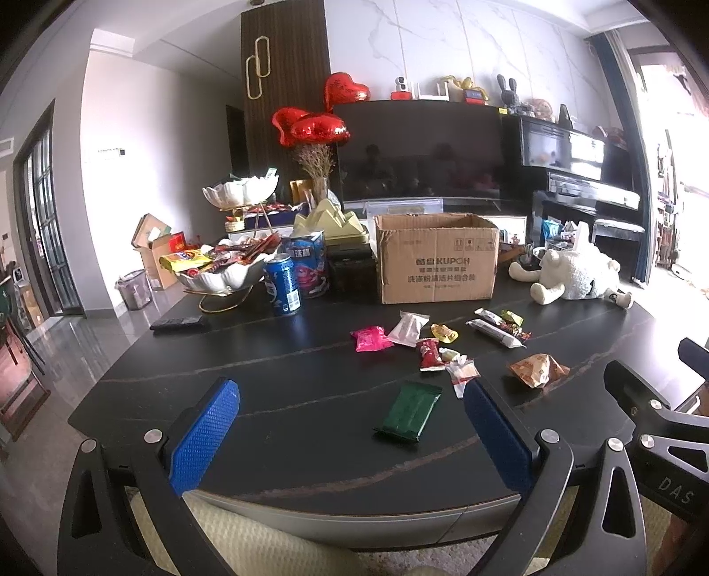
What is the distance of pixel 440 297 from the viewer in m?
0.522

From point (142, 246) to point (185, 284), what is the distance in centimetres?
197.7

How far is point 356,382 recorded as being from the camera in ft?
1.168

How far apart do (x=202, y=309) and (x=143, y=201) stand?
2.186m

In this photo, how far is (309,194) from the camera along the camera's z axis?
1669 mm

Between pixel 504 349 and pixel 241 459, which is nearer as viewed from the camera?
pixel 241 459

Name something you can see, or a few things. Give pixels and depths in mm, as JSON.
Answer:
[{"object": "black table", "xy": [288, 380], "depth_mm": 367}, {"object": "green packet", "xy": [409, 412], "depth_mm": 289}, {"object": "crumpled orange-brown wrapper", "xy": [536, 370], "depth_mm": 278}, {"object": "black remote", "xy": [177, 322], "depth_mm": 520}, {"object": "open cardboard box", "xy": [436, 263], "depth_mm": 487}, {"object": "blue snack box", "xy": [307, 263], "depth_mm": 563}]

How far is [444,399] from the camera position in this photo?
1.015 feet

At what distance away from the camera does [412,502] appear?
19.8 centimetres

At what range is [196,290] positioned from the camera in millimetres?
512

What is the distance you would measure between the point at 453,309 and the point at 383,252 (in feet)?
0.577

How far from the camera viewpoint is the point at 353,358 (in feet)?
1.327

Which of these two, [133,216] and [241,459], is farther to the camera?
[133,216]

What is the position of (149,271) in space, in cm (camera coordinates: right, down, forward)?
(-177.9, -25.9, 191.6)

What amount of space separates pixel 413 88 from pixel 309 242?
171.5 centimetres

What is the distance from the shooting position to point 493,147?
1.520 m

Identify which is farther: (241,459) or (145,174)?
(145,174)

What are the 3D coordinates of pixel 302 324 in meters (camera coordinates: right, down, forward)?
(-0.091, 0.044, 0.501)
